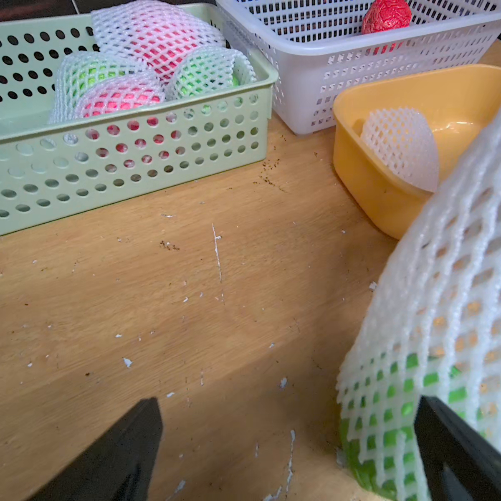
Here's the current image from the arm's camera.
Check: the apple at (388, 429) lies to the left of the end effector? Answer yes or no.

No.

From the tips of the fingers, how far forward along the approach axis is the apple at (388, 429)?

0.012 m.

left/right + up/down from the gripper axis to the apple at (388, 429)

0.044 m to the right and 0.027 m down.

